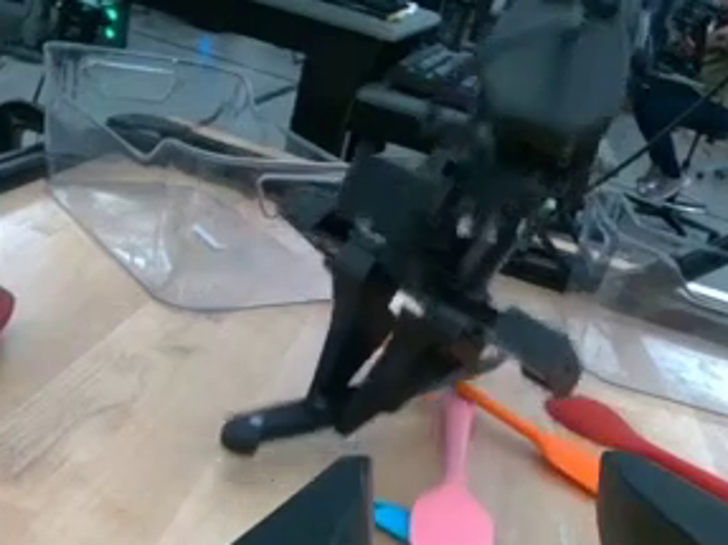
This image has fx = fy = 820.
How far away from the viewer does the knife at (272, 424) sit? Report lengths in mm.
390 millimeters.
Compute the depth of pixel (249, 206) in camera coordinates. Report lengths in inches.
28.5 inches.
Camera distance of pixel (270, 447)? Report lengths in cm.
40.5 centimeters.
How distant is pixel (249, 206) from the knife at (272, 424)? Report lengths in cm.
36.2 centimeters.
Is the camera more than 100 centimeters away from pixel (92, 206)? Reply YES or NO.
NO.
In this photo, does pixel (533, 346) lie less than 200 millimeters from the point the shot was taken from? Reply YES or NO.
NO.
